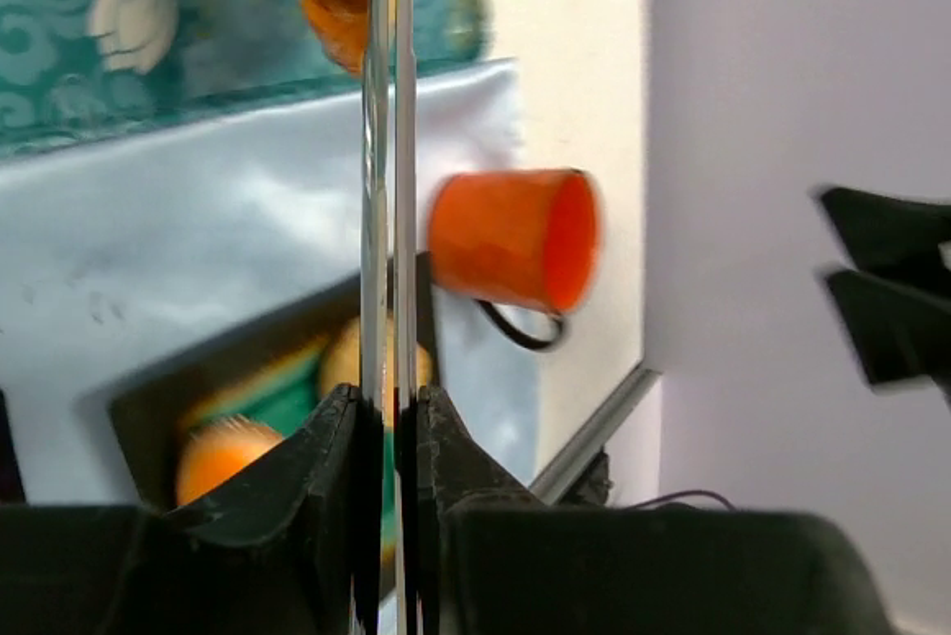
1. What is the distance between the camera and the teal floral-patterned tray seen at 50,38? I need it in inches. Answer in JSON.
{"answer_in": 8.8}
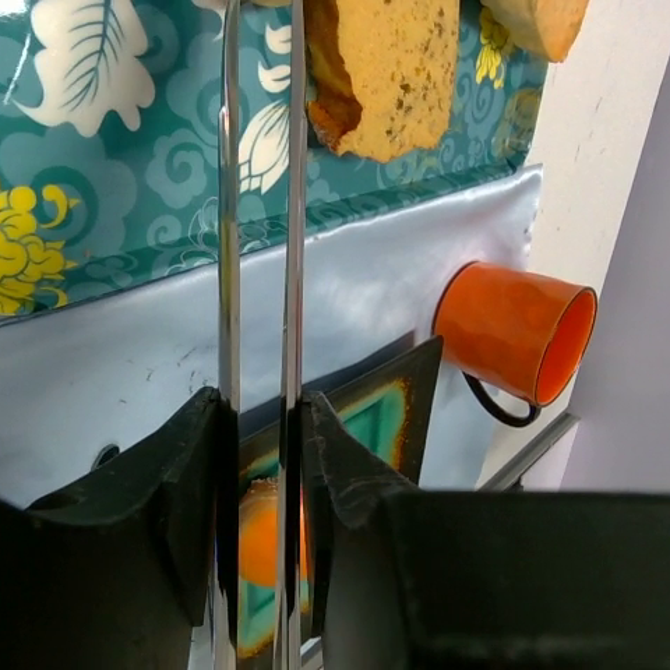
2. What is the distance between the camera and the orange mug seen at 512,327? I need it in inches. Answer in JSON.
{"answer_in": 14.4}
